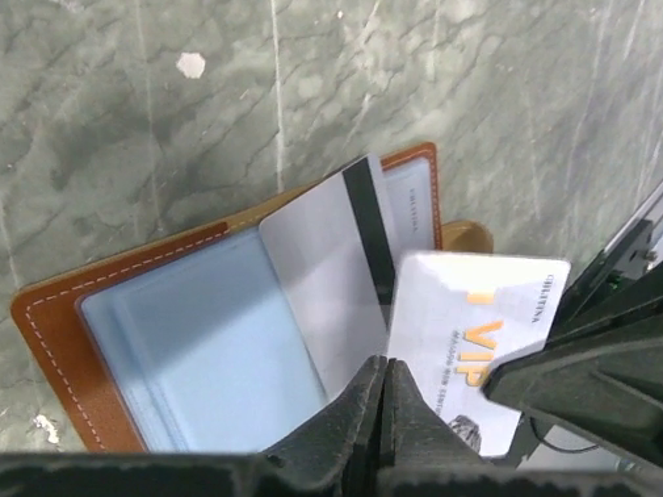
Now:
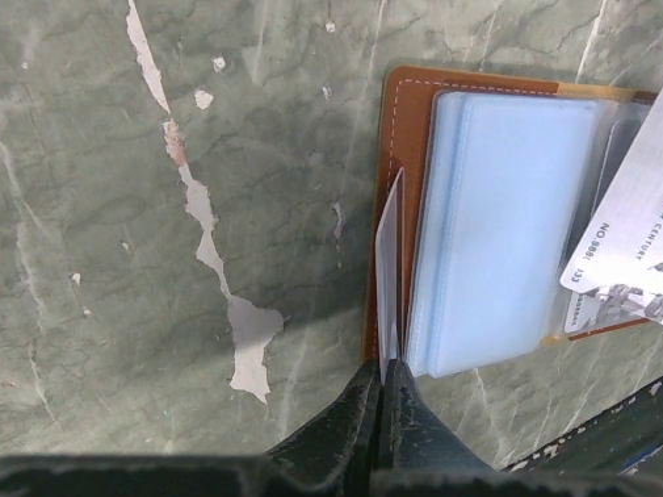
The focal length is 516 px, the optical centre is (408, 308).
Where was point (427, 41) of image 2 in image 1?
[79, 229]
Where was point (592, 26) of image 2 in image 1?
[276, 143]
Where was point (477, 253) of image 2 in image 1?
[222, 399]
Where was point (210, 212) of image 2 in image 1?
out of view
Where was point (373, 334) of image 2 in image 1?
out of view
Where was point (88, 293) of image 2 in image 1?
out of view
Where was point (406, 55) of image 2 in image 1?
[58, 252]
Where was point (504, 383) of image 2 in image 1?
hidden
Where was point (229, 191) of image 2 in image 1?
out of view
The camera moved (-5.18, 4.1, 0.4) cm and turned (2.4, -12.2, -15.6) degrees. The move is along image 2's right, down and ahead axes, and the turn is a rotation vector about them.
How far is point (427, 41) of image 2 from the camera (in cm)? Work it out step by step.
Match in image 1: (79, 229)
Lens distortion: small
Without the rotation = (79, 229) rotated by (-2.4, 12.2, 15.6) degrees = (244, 195)
Disparity in x = 244 - 427 = -183 px
Pixels from centre = 244 - 408 = -164 px
Depth = (focal length · move right - pixels from centre · move ahead) / disparity = (516 · (-5.18) - (-164) · 0.4) / (-183) = (-2672.88 - (-65.6)) / (-183) = -2607.28 / (-183) = 14.2 cm
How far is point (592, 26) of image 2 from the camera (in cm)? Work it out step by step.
Match in image 1: (276, 143)
Lens distortion: small
Without the rotation = (276, 143) rotated by (-2.4, 12.2, 15.6) degrees = (432, 156)
Disparity in x = 432 - 592 = -160 px
Pixels from centre = 432 - 408 = 24 px
Depth = (focal length · move right - pixels from centre · move ahead) / disparity = (516 · (-5.18) - 24 · 0.4) / (-160) = (-2672.88 - 9.6) / (-160) = -2682.48 / (-160) = 16.8 cm
